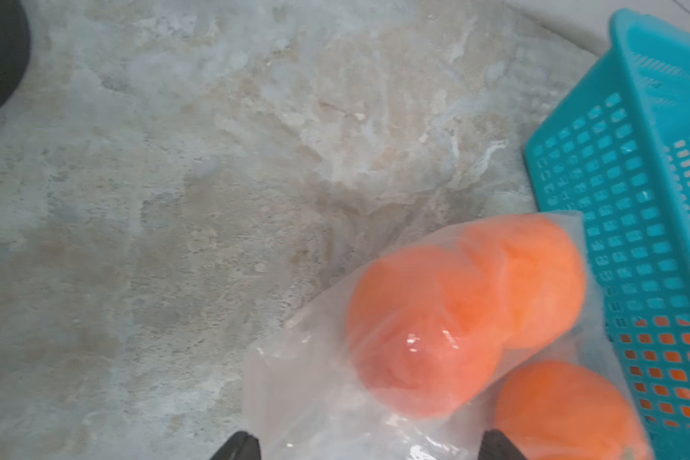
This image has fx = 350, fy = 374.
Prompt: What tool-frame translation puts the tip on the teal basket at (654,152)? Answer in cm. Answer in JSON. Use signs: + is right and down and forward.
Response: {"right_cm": 16.9, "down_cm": -3.6, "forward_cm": 14.7}

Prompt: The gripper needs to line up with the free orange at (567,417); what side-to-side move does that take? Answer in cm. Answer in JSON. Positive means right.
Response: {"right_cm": 10.1}

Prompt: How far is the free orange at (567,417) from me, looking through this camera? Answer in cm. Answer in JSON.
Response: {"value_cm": 18.2}

